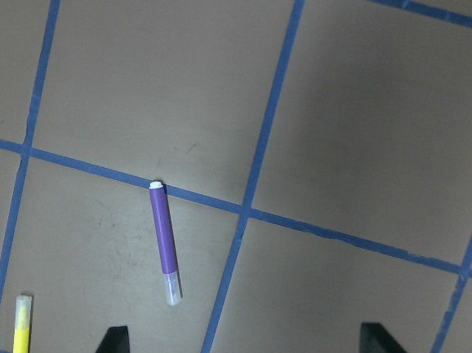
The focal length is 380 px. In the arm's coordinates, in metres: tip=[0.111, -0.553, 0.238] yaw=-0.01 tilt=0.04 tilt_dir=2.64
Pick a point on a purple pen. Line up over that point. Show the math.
Purple pen: pixel (157, 191)
Spot straight below the gripper: (234, 228)
Error right in the image ≈ -0.079 m
Error up in the image ≈ 0.042 m
Image right, in the arm's axes = (cos(yaw), sin(yaw)) = (cos(-0.01), sin(-0.01)) = (1.000, -0.010)
Image up, in the arm's axes = (-sin(yaw), cos(yaw)) = (0.010, 1.000)
Move = error right · image right + error up · image up = -0.079 · (1.000, -0.010) + 0.042 · (0.010, 1.000) = (-0.079, 0.043) m
New position = tip + move = (0.111, -0.553) + (-0.079, 0.043) = (0.032, -0.510) m
Distance to move = √((-0.079)² + 0.043²) = 0.090 m
Lined up already (within 0.02 m)? 0.090 ≥ 0.02, so no
